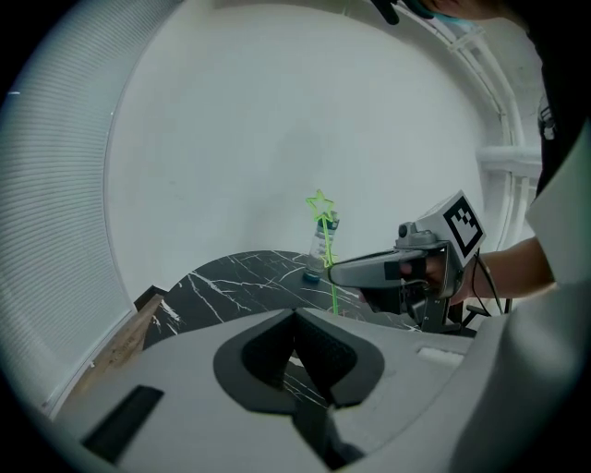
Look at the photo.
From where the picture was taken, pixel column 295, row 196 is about 73.5 cm away.
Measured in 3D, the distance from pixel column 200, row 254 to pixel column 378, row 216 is 111.6 cm.
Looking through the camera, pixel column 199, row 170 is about 62.9 cm away.
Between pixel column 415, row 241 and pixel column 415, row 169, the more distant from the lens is pixel column 415, row 169.
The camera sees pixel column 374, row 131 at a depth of 64.7 cm.
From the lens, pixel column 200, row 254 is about 75.0 cm away.
